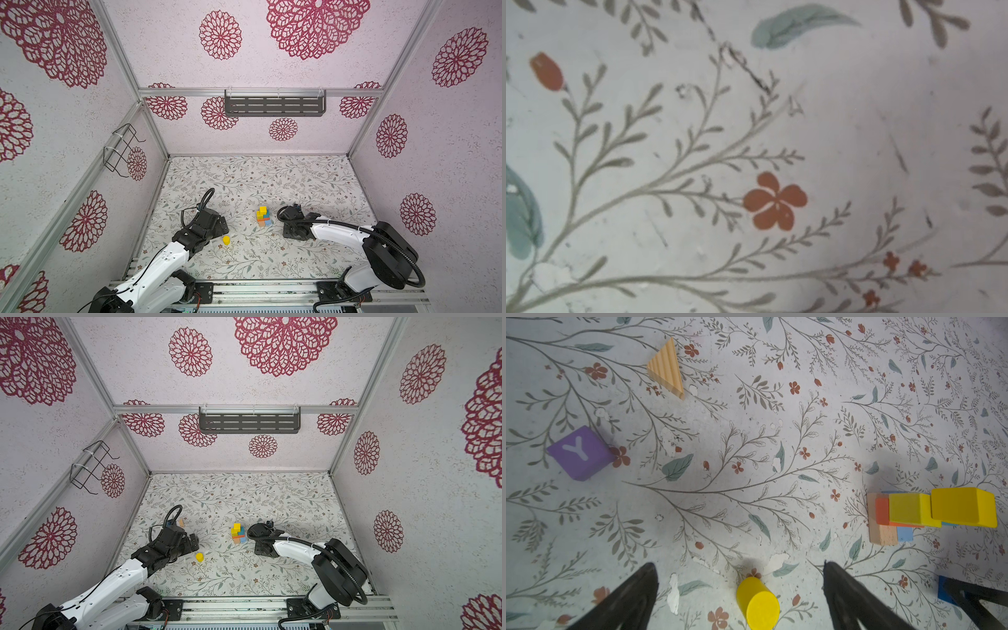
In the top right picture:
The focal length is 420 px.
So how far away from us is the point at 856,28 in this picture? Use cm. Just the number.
9.6
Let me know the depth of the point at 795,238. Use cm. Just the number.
10.2
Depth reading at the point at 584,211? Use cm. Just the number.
11.8
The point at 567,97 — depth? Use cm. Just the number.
11.8
